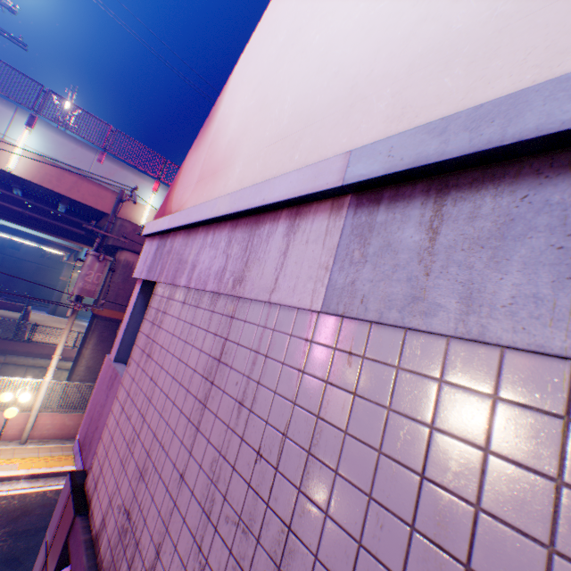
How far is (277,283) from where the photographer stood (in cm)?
157

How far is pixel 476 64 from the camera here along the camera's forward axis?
1.11 meters

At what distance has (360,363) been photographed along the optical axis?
108cm

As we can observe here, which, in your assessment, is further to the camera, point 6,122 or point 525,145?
point 6,122

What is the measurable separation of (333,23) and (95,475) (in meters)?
4.30

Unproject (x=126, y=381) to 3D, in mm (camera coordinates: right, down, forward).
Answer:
(-1611, 970, 2889)

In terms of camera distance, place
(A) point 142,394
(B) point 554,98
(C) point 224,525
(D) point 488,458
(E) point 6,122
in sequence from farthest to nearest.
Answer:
(E) point 6,122 → (A) point 142,394 → (C) point 224,525 → (B) point 554,98 → (D) point 488,458

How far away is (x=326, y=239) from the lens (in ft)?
4.58

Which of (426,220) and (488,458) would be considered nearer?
(488,458)

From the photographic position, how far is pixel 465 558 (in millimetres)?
710

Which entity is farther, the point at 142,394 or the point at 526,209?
the point at 142,394

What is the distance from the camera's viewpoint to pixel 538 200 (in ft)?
2.67

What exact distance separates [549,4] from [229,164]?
2.22m

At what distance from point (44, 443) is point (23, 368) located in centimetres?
1092

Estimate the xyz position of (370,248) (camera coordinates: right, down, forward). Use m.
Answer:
(0.35, -0.15, 1.19)

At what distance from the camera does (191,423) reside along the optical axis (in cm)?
179

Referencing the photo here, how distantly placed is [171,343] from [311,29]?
278cm

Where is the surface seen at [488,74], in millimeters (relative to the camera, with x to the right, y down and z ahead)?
(757, -787, 1064)

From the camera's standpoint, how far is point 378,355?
104 centimetres

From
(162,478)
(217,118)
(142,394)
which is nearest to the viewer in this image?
(162,478)

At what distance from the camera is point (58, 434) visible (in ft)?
36.0

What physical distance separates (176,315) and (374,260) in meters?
1.90

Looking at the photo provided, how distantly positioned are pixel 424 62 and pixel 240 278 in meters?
1.46
